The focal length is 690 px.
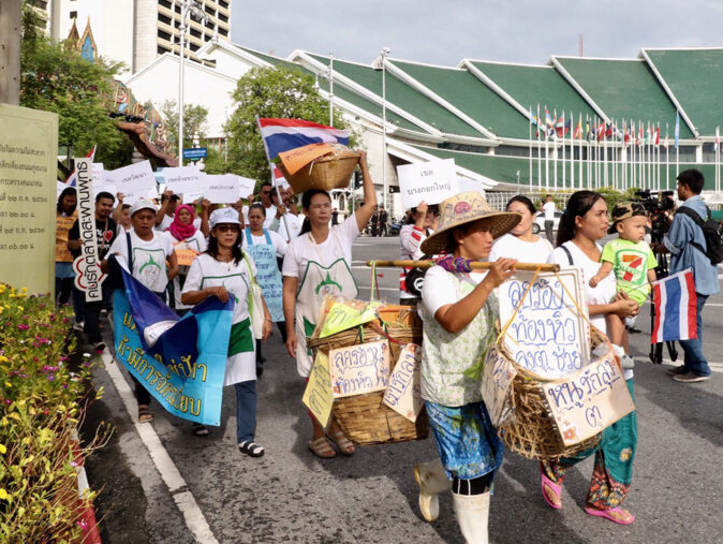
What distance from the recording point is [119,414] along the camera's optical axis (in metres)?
6.05

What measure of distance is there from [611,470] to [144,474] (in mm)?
2969

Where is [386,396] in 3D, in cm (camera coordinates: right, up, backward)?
(12, -60, -333)

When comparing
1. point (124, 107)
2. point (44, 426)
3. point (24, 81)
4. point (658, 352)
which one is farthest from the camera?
point (124, 107)

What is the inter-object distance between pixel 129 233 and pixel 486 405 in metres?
5.38

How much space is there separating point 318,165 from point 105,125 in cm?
2931

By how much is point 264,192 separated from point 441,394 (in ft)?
28.2

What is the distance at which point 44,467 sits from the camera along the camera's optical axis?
3107 millimetres

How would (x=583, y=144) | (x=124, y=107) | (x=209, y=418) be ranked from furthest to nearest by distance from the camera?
(x=583, y=144) → (x=124, y=107) → (x=209, y=418)

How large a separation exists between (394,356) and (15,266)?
17.0 feet

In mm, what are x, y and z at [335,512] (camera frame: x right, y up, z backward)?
(-152, -1386, -3961)

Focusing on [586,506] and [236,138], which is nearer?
[586,506]

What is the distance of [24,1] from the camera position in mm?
21083

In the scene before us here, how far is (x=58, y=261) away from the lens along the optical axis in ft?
30.5

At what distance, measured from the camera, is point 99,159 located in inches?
1543

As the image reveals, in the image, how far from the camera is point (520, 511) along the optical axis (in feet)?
12.9

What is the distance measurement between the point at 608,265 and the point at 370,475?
79.9 inches

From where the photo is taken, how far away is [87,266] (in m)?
7.66

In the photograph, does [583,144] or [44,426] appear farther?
[583,144]

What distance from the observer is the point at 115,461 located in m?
4.88

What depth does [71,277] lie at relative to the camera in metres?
9.48

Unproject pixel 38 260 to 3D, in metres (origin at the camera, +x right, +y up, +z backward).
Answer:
(-3.42, 0.12, -7.22)
